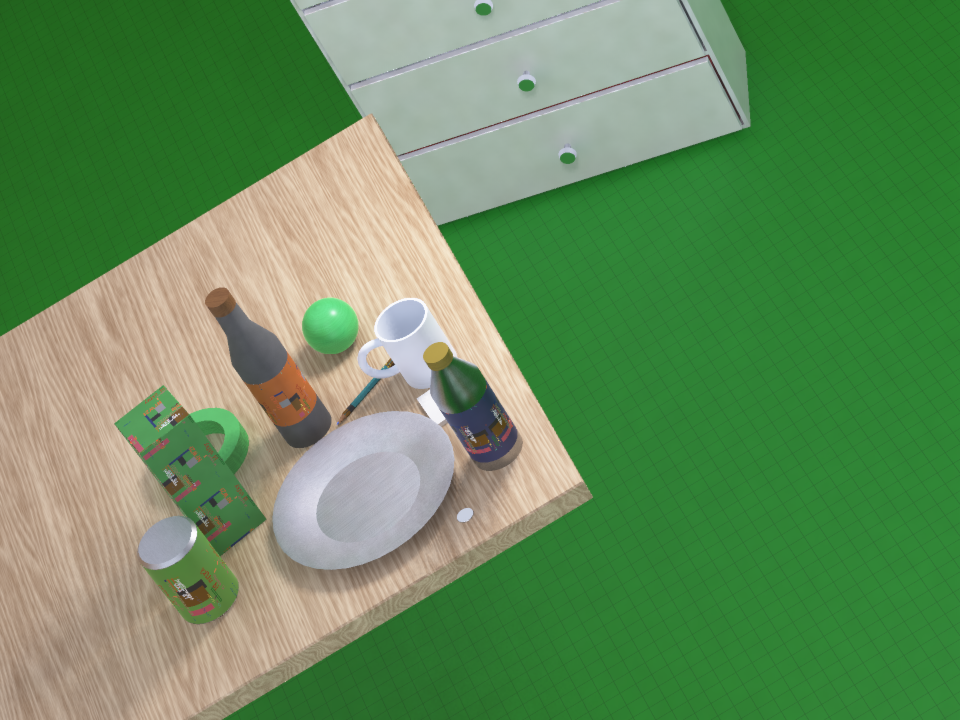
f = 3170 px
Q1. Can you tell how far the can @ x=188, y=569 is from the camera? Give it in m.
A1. 3.46m.

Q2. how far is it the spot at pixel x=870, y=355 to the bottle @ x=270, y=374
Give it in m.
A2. 1.15m.

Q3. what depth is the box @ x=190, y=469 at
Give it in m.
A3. 3.51m.

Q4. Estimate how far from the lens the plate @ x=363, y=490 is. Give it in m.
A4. 3.56m.

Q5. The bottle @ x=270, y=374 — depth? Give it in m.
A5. 3.57m.

